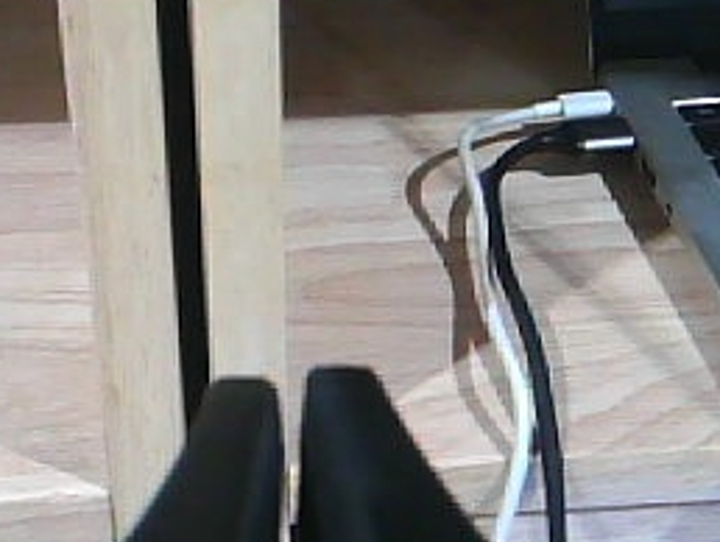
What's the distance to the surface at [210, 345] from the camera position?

Approximately 30.5 centimeters.

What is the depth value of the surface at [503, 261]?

Approximately 37.6 centimeters.

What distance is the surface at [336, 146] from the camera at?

Approximately 45.7 centimeters.

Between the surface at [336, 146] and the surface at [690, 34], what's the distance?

Approximately 12.9 centimeters.

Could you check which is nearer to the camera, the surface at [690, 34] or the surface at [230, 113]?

The surface at [230, 113].

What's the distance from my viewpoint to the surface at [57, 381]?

Approximately 35.2 centimeters.

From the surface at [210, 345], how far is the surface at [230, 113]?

Approximately 5.9 centimeters.

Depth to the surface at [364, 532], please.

Approximately 9.2 centimeters.

